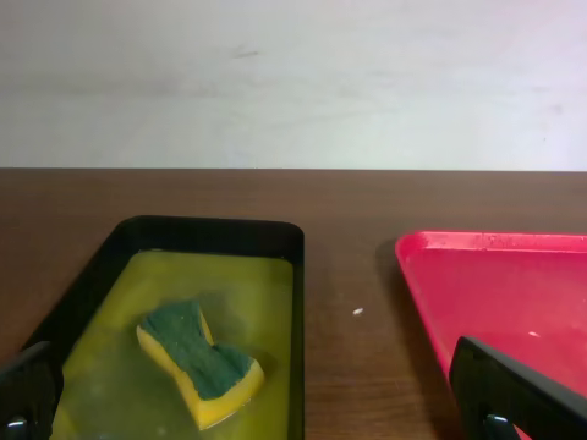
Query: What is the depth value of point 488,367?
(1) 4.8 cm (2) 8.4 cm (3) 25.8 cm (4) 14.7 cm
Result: (2) 8.4 cm
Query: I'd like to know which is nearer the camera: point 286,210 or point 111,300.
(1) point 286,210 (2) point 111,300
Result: (2) point 111,300
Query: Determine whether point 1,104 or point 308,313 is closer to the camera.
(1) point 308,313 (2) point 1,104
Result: (1) point 308,313
